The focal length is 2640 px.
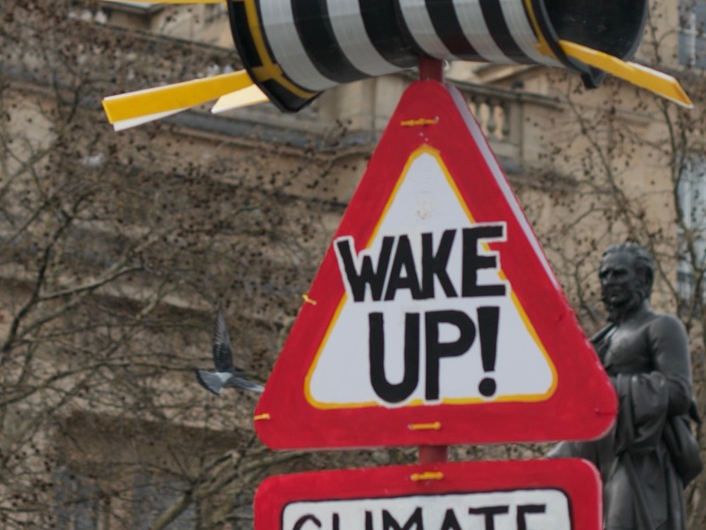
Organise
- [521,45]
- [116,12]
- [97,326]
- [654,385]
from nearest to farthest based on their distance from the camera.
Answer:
[521,45], [654,385], [97,326], [116,12]

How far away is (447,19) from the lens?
21.7 ft

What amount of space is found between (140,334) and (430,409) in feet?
59.3

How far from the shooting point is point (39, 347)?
978 inches

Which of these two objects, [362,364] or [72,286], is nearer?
[362,364]

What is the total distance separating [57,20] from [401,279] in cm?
1856

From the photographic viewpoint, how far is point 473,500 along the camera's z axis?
6.71 m

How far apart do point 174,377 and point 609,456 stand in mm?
16109

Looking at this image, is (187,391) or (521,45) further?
(187,391)

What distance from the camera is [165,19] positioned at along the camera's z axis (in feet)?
115

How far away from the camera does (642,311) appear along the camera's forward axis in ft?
32.5

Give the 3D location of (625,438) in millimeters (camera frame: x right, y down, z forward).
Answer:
(1012, 642, 9828)

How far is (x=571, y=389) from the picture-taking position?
6677mm

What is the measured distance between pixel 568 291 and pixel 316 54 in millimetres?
20227

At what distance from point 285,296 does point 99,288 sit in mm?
1745

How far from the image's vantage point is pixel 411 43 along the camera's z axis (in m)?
6.78

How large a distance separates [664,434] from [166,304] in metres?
15.3

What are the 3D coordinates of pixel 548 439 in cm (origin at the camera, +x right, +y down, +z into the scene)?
(50, 44, 678)

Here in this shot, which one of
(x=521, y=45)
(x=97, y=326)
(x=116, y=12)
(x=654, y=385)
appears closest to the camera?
(x=521, y=45)

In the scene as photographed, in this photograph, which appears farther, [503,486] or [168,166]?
[168,166]

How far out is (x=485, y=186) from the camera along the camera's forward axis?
6.88m

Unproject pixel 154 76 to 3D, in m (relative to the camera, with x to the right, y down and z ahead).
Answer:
(-1.91, -1.81, 25.38)

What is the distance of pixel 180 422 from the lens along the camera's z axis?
957 inches
